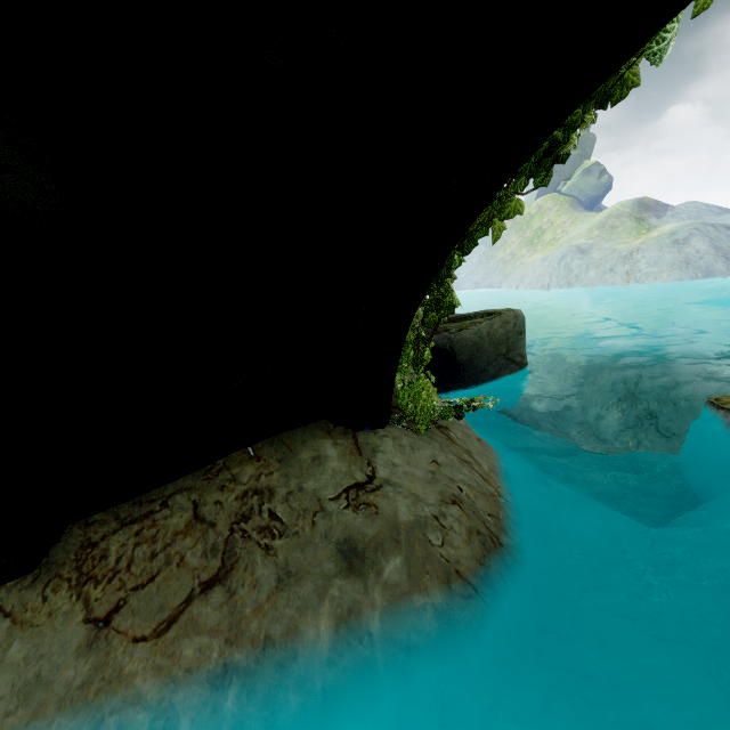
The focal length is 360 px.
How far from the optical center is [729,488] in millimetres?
4977

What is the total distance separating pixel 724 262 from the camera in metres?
28.2

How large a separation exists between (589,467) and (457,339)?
419cm

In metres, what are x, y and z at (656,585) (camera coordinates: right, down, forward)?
(2.71, 2.05, 3.40)

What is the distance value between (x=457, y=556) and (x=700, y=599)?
86.0 inches

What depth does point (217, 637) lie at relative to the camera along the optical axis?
2746 millimetres

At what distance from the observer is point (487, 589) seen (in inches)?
123

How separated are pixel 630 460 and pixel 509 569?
7176 millimetres

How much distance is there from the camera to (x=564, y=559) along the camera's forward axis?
3.74 m

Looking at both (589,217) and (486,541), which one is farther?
(589,217)

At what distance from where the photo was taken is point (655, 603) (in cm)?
322

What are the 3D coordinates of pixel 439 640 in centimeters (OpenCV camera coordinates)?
(58, 212, 281)

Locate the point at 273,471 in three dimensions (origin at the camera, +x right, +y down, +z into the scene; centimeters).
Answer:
(-92, 107, 367)

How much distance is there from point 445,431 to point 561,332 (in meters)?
30.9

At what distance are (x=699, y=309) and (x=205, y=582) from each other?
33.3m

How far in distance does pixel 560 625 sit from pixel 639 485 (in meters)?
5.59

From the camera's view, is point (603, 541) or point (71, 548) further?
point (603, 541)

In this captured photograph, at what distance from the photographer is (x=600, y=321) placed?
29188mm

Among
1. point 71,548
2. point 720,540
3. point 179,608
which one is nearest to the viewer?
point 179,608

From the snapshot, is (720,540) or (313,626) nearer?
(313,626)

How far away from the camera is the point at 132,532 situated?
3.26 meters

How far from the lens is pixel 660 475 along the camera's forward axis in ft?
24.8

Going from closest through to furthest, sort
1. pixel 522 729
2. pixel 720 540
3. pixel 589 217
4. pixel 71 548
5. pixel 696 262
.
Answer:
pixel 522 729
pixel 71 548
pixel 720 540
pixel 696 262
pixel 589 217
